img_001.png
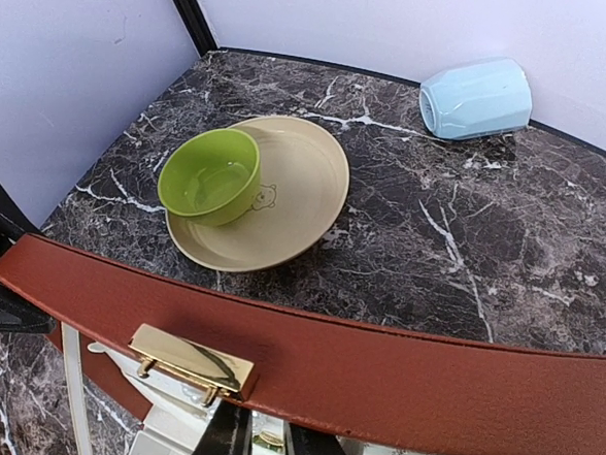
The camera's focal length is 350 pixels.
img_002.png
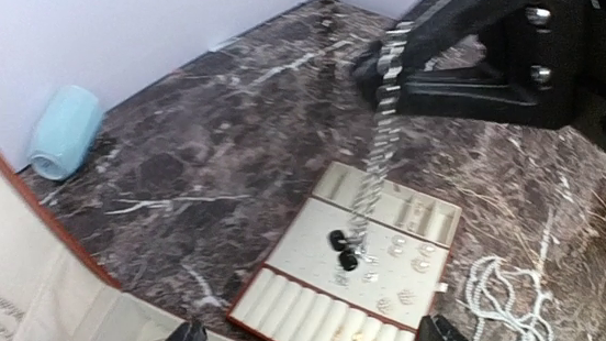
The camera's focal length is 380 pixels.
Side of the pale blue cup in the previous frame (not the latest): right.
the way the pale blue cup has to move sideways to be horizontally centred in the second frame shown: right.
